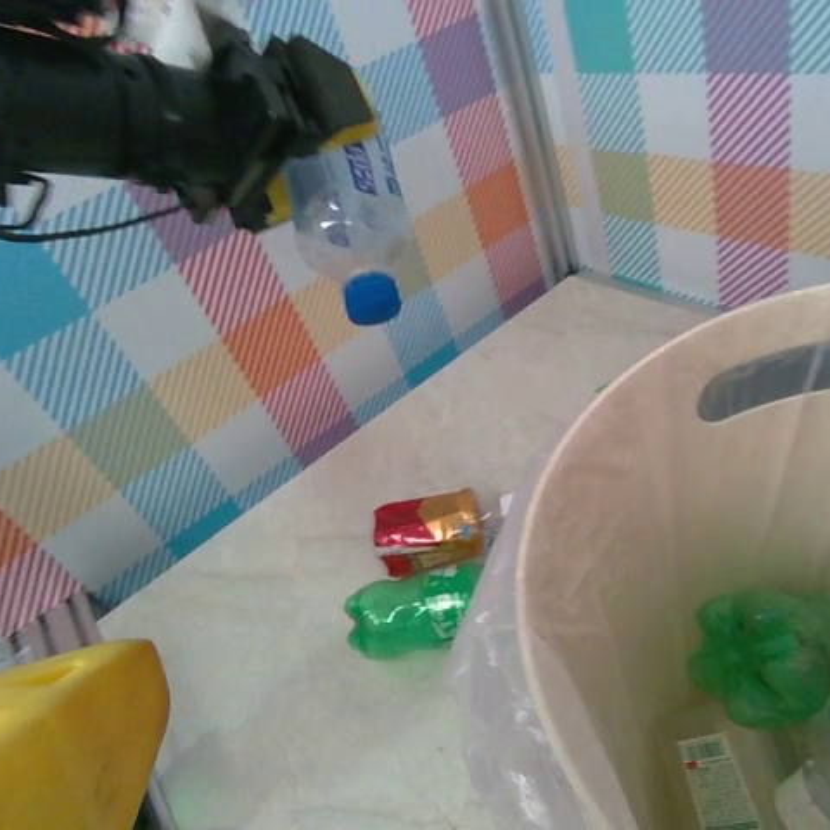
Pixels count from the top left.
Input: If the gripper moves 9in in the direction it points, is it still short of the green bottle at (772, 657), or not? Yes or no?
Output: No
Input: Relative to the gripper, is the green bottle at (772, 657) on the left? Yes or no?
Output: No
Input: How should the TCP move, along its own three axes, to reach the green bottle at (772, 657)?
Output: Right by 4.9in, down by 6.2in, forward by 6.2in
